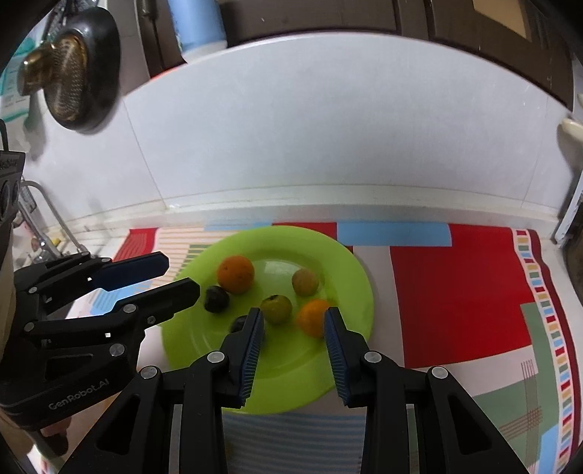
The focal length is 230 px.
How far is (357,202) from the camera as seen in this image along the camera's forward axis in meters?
0.277

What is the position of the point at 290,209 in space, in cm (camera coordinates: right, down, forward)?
(-0.1, -3.6, 29.7)

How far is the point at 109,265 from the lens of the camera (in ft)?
0.371

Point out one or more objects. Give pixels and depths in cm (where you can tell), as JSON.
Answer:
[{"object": "striped mat", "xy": [457, 294], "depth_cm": 20.0}, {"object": "sink tap", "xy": [55, 211]}, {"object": "green fruit", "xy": [276, 308], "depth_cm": 19.8}, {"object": "lime green plate", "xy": [349, 264], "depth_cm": 23.4}]

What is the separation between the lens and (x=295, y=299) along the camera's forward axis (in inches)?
8.96

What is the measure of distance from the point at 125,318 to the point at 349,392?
0.095 metres

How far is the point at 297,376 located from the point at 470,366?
0.547 ft

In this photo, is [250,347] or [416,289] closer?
[250,347]

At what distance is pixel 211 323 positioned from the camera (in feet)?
0.712

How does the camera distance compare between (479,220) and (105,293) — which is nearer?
(479,220)

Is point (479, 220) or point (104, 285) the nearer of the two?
point (104, 285)

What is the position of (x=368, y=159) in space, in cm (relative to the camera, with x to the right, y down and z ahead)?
(9.1, -9.2, 25.0)

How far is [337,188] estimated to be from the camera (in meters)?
0.282

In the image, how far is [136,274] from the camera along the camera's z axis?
0.423 feet

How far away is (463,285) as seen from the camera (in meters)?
0.205

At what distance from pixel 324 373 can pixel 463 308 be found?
0.540ft

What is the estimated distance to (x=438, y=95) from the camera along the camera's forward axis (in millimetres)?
176

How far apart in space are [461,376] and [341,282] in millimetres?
158
